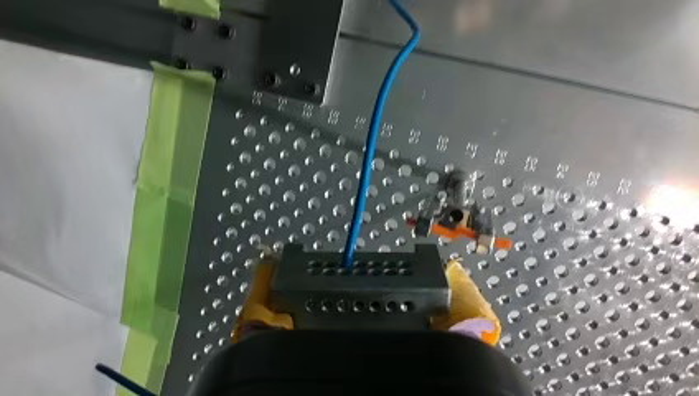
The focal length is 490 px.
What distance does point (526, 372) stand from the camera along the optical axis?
1.166 feet

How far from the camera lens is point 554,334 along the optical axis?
0.348 m

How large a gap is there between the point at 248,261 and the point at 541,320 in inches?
8.71

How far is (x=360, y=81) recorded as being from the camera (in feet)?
1.141

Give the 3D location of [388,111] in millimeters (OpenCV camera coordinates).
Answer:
(26, -70, 347)

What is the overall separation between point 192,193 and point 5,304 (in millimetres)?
224

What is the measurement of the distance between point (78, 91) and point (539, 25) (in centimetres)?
34.7

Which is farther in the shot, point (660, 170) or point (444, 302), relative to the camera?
point (660, 170)

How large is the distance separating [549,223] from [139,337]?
339 mm

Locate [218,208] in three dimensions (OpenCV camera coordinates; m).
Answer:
(-0.104, -0.003, 0.387)

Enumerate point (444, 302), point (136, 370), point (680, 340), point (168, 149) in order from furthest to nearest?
1. point (136, 370)
2. point (168, 149)
3. point (680, 340)
4. point (444, 302)

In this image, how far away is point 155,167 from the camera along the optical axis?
0.392 m

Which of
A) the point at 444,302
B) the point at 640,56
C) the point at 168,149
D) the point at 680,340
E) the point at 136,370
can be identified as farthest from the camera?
the point at 136,370

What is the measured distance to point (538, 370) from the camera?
1.165 feet

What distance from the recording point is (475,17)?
12.80 inches

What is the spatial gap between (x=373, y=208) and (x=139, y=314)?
0.220 meters

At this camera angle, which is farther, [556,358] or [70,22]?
[70,22]

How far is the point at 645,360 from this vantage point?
0.339m

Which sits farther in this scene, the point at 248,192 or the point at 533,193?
the point at 248,192

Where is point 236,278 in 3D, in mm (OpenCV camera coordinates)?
(-91, 52, 393)

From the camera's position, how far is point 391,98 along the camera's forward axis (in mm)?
345

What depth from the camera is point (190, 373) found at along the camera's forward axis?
416 millimetres

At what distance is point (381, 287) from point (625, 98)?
0.274 m
